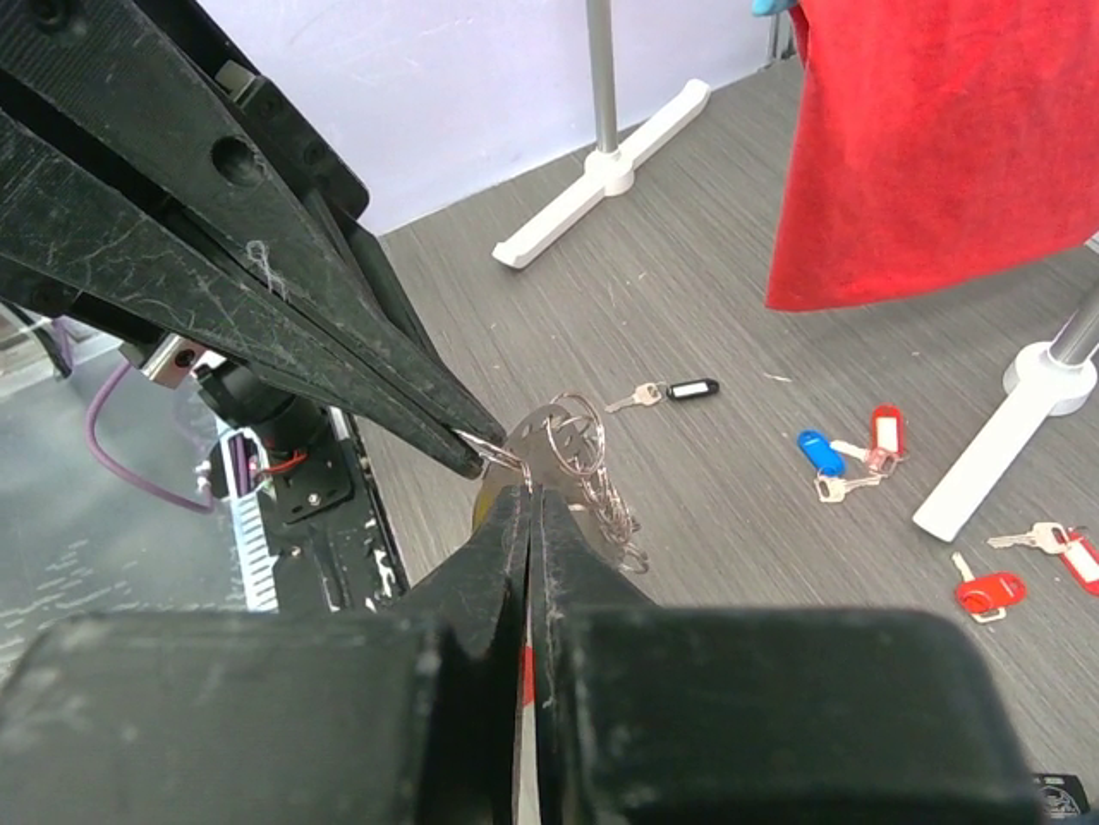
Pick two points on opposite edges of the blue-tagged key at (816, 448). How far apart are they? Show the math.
Physical size: about 4.6 cm
Edge pixels: (803, 431), (838, 475)
Apparent size = sqrt((838 - 803)^2 + (475 - 431)^2) = 56 px
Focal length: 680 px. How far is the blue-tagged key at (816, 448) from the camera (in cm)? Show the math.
Distance = focal length * physical size / apparent size = 680 * 4.6 / 56 = 55.9 cm
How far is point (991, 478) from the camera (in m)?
0.50
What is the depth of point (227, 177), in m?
0.13
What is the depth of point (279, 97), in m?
0.16
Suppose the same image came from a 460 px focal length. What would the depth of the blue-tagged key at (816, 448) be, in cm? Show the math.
Distance = focal length * physical size / apparent size = 460 * 4.6 / 56 = 37.8 cm
